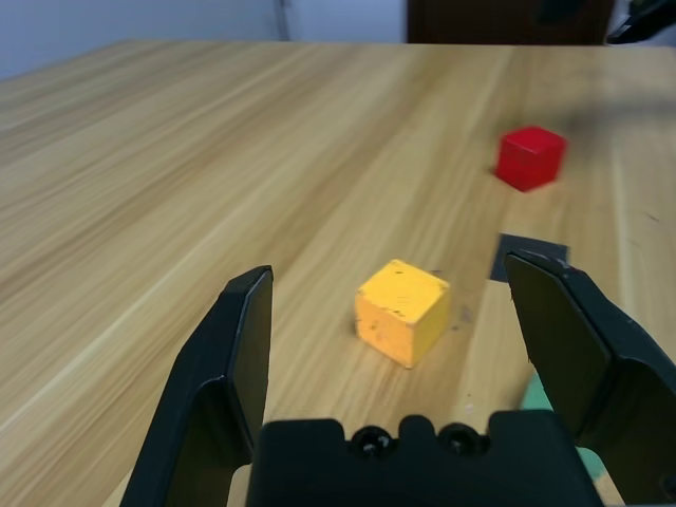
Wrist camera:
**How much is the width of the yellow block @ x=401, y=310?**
roughly 56 mm

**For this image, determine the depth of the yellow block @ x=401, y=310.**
The depth is 219 mm.

